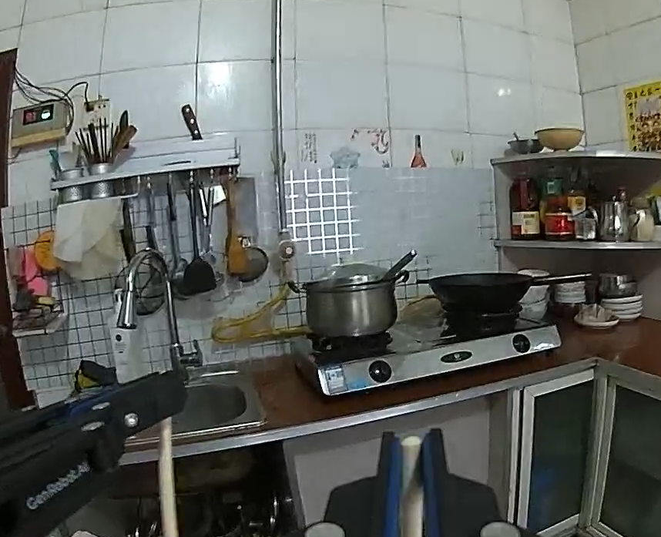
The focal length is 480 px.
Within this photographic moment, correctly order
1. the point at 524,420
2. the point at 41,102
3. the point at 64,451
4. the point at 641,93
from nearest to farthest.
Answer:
the point at 64,451, the point at 524,420, the point at 41,102, the point at 641,93

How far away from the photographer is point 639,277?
1599 mm

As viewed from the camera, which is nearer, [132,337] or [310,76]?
[132,337]

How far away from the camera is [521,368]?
1176 mm

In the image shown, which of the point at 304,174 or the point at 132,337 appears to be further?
the point at 304,174

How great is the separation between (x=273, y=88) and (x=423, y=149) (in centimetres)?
57.5

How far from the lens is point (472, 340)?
1.19 m

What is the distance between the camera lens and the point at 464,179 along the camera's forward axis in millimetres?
1707

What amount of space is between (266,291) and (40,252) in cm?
75.1

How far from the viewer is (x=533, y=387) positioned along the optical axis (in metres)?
1.15

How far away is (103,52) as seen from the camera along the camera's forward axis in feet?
4.38

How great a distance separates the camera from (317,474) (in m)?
1.02

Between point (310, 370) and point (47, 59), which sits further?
point (47, 59)

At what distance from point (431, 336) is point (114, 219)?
0.96m

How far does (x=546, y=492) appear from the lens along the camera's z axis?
1.21 m

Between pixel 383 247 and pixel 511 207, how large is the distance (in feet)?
1.80

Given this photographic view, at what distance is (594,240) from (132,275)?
57.35 inches

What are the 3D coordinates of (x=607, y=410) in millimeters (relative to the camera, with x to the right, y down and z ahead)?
(802, 406, 1170)

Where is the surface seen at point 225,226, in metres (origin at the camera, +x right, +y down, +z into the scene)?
(-0.325, -0.133, 1.439)

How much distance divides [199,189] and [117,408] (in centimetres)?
129.4

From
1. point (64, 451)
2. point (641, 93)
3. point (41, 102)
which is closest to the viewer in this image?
point (64, 451)

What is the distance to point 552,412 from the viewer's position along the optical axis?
3.872 ft

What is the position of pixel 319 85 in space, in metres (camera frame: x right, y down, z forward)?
(-0.054, -0.621, 1.536)
